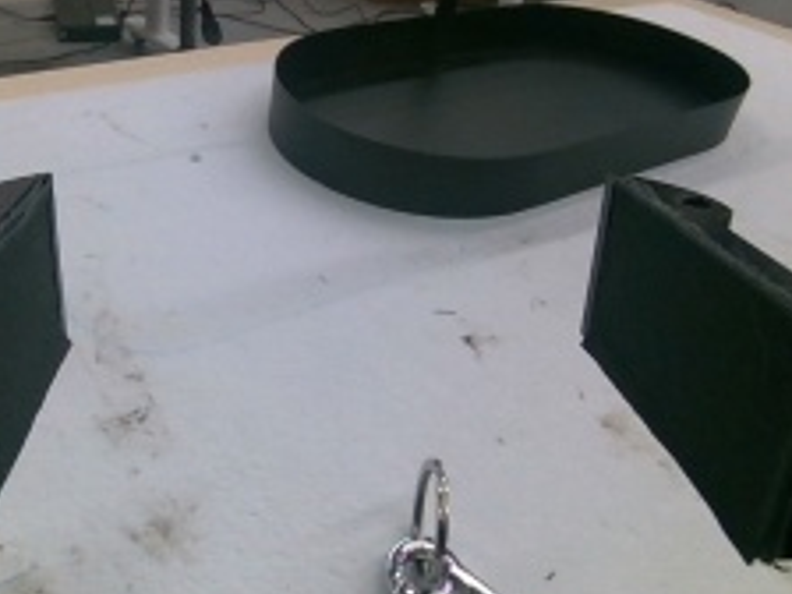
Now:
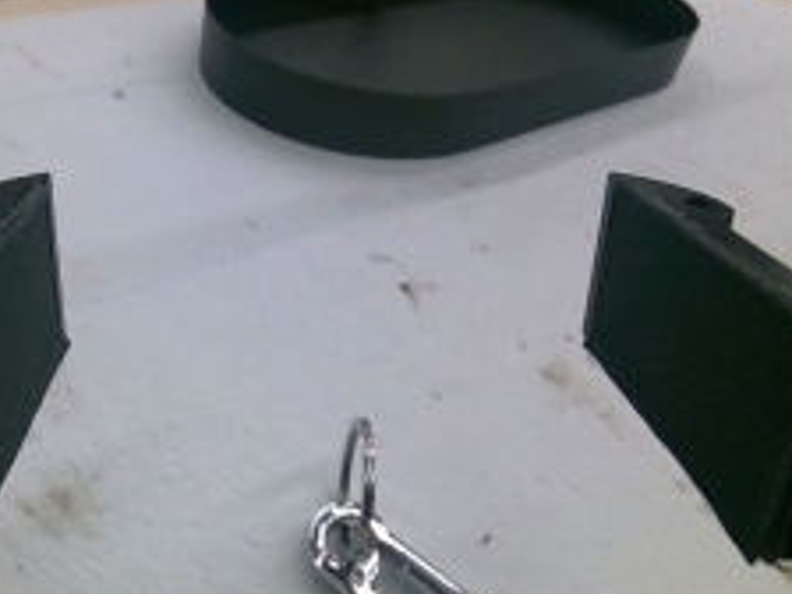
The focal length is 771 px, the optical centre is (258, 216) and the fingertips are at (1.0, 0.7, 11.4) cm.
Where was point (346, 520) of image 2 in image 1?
[419, 554]
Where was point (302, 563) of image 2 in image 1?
[381, 591]
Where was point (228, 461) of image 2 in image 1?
[309, 497]
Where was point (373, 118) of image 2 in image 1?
[433, 180]
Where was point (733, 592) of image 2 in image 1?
out of view
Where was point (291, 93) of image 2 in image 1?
[354, 155]
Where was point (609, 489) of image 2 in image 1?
[668, 532]
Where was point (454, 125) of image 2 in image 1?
[510, 185]
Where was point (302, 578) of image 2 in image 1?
out of view
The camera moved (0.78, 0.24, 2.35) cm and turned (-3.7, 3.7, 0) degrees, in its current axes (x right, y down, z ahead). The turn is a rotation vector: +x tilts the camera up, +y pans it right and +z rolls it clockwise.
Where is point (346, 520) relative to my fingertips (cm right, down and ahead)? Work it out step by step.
Match in image 1: (419, 554)
Lens distortion: small
Without the rotation = (419, 554) rotated by (3.7, -3.7, 0) degrees = (364, 493)
Parallax in y = 493 - 520 = -27 px
Pixels from centre = 493 - 216 = 277 px
Depth = (focal length * move down - pixels from centre * move ahead) / parallax = (771 * 0.24 - 277 * 2.35) / (-27) = (185.04 - 650.95) / (-27) = -465.91 / (-27) = 17.3 cm
Right of the camera = (x - centre x) * depth / focal length = (346 - 258) * 17.3 / 771 = 2.0 cm
Down from the camera = (y - centre y) * depth / focal length = (520 - 216) * 17.3 / 771 = 6.8 cm
From the fingertips = (right, down, depth) - fingertips = (2.0, 6.8, 17.3) - (1.0, 0.7, 11.4) = (1.0, 6.1, 5.9) cm
Would closing now pinch that exact spot? no
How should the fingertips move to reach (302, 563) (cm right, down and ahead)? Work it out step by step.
Match in image 1: (381, 591)
Lens distortion: small
Without the rotation = (381, 591) rotated by (3.7, -3.7, 0) degrees = (328, 529)
Parallax in y = 529 - 563 = -34 px
Pixels from centre = 529 - 216 = 313 px
Depth = (focal length * move down - pixels from centre * move ahead) / parallax = (771 * 0.24 - 313 * 2.35) / (-34) = (185.04 - 735.55) / (-34) = -550.51 / (-34) = 16.2 cm
Right of the camera = (x - centre x) * depth / focal length = (302 - 258) * 16.2 / 771 = 0.9 cm
Down from the camera = (y - centre y) * depth / focal length = (563 - 216) * 16.2 / 771 = 7.3 cm
From the fingertips = (right, down, depth) - fingertips = (0.9, 7.3, 16.2) - (1.0, 0.7, 11.4) = (-0.1, 6.6, 4.8) cm
Would closing now pinch that exact spot? no
